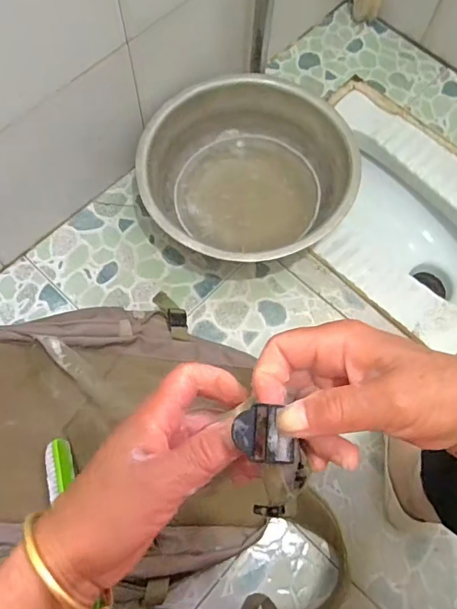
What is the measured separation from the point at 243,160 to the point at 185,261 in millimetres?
229

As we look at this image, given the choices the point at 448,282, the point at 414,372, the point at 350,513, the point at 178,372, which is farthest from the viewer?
the point at 448,282

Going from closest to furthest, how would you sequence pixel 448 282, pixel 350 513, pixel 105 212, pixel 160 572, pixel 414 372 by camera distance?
pixel 414 372 → pixel 160 572 → pixel 350 513 → pixel 105 212 → pixel 448 282

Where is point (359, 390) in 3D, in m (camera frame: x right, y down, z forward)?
(0.062, 0.041, 0.222)

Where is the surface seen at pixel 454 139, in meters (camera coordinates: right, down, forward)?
(0.455, -0.333, 0.939)

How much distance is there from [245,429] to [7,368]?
550mm

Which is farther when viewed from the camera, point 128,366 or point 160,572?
point 128,366

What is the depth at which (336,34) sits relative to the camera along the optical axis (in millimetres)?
1027

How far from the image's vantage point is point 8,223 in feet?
2.33

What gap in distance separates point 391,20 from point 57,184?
0.83 metres

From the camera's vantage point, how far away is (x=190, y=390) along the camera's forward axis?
0.27m

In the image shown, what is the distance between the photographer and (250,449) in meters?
0.23

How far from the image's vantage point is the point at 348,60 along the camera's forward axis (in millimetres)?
998

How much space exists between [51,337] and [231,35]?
648mm

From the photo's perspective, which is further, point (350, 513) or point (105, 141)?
point (105, 141)

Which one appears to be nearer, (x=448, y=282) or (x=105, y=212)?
(x=105, y=212)

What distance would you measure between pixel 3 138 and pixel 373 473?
27.54 inches

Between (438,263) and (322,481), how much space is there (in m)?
0.54

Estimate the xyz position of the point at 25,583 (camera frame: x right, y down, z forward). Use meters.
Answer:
(-0.091, 0.125, 0.209)

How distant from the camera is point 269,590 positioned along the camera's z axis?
0.62m

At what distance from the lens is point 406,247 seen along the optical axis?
3.240 ft

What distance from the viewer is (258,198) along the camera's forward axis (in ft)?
2.82

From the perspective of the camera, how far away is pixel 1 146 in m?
0.63
